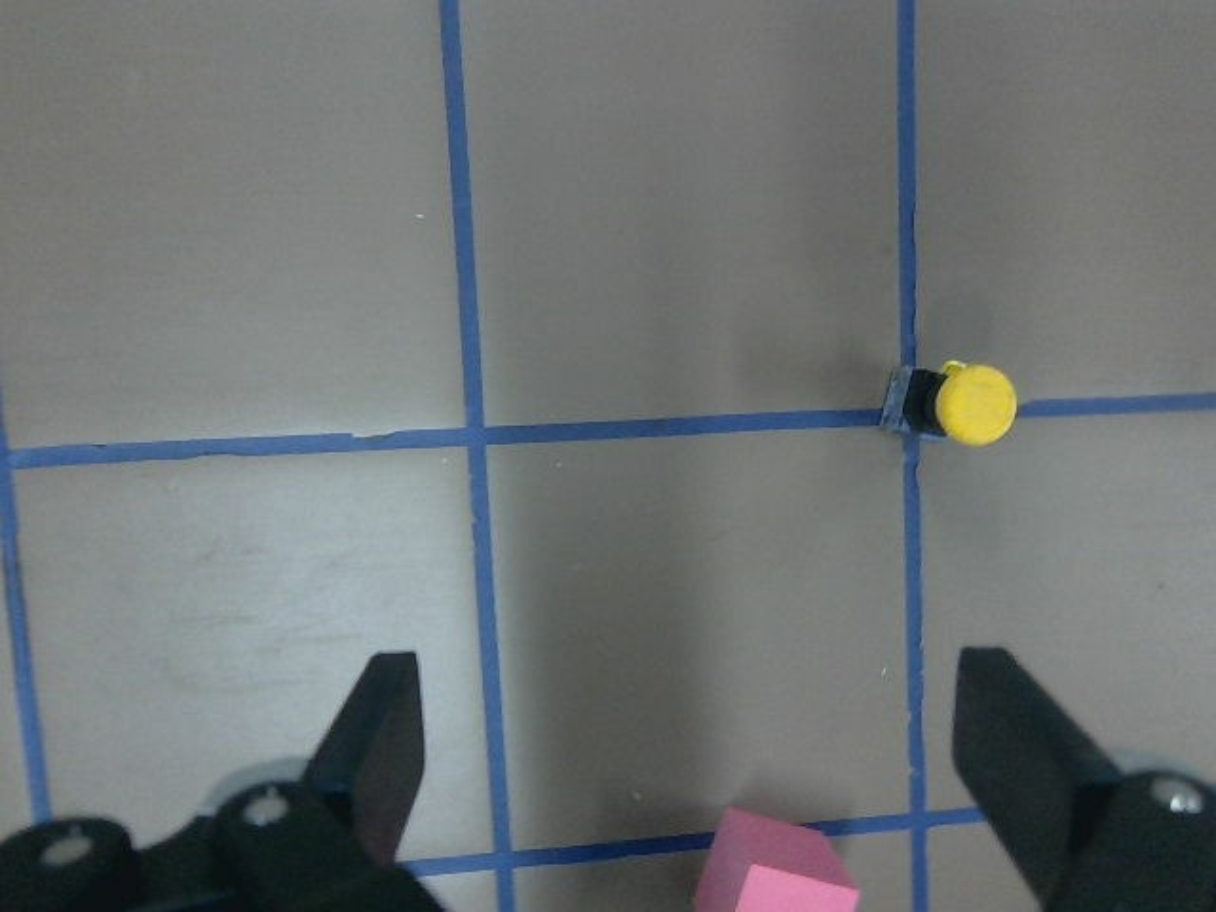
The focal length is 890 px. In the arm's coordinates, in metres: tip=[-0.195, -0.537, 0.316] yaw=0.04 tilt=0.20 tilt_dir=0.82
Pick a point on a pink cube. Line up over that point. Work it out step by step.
Pink cube: pixel (770, 865)
Where the gripper would land: (573, 486)
Offset right in the image ≈ 0.094 m
Offset up in the image ≈ -0.192 m
Image right, in the arm's axes = (cos(yaw), sin(yaw)) = (cos(0.04), sin(0.04)) = (0.999, 0.040)
Image up, in the arm's axes = (-sin(yaw), cos(yaw)) = (-0.040, 0.999)
Move = offset right * image right + offset up * image up = 0.094 * (0.999, 0.040) + (-0.192) * (-0.040, 0.999) = (0.102, -0.188) m
Target = tip + move = (-0.195, -0.537) + (0.102, -0.188) = (-0.093, -0.725) m
Length of the move = sqrt(0.102^2 + (-0.188)^2) = 0.214 m
Lined up before moving (within 0.02 m)? 0.214 >= 0.02, so no
